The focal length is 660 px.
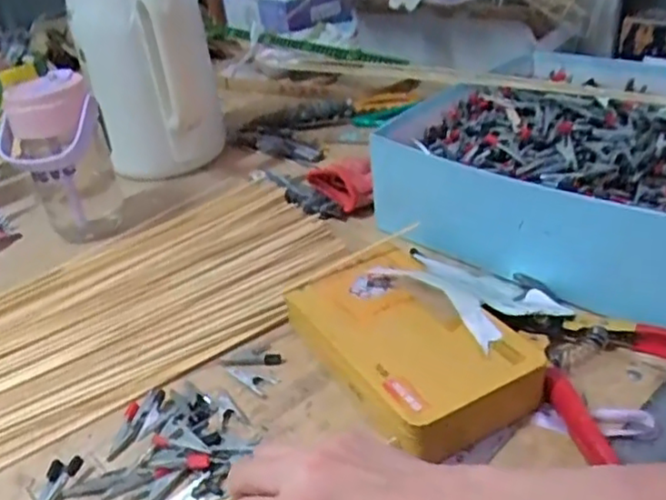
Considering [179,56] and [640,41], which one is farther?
[640,41]

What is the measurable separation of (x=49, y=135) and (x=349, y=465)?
0.470 metres

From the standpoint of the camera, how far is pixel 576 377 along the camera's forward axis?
17.67 inches

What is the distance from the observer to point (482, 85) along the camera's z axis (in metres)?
0.680

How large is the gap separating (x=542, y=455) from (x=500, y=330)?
0.081 m

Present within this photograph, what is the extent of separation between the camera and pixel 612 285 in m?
0.486

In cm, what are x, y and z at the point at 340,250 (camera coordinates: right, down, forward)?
(0.6, 0.1, 61.2)

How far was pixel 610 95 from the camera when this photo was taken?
0.627m

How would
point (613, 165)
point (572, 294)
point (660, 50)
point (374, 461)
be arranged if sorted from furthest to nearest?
point (660, 50) > point (613, 165) > point (572, 294) > point (374, 461)

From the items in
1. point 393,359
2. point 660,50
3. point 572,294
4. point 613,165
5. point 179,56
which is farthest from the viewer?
point 660,50

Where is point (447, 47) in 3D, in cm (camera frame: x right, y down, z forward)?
(15.3, -27.2, 90.7)

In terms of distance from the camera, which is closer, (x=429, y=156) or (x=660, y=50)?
(x=429, y=156)

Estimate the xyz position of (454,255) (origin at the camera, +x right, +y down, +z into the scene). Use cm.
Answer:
(10.5, 0.4, 58.0)

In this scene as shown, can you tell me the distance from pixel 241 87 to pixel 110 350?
632mm

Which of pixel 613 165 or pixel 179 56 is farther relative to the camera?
pixel 179 56

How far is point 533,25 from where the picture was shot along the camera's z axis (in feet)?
2.933

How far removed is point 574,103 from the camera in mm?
642

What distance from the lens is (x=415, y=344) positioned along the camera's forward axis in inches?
17.27

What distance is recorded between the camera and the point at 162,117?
0.757 m

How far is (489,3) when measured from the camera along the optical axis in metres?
0.876

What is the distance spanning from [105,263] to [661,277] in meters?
0.453

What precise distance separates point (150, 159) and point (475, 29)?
456 millimetres

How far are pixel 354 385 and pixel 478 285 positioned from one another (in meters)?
0.141
